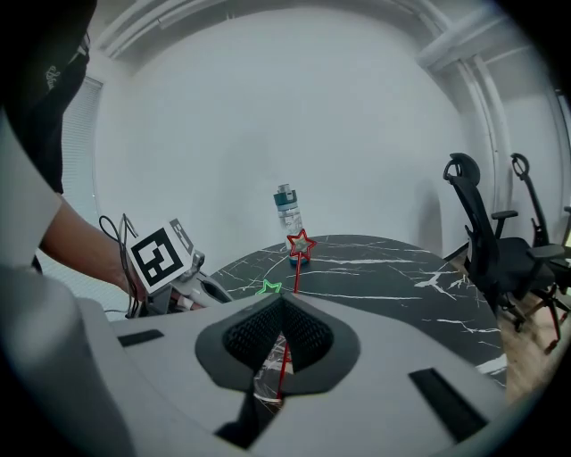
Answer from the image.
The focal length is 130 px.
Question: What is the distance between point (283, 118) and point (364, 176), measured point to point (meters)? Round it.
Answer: 0.57 m

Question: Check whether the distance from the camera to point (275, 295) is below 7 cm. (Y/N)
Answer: N

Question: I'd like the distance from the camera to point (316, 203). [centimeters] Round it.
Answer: 73 cm

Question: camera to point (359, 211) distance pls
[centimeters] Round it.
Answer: 75 cm

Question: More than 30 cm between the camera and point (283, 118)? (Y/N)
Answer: Y

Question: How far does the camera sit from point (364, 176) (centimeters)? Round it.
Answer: 70 cm

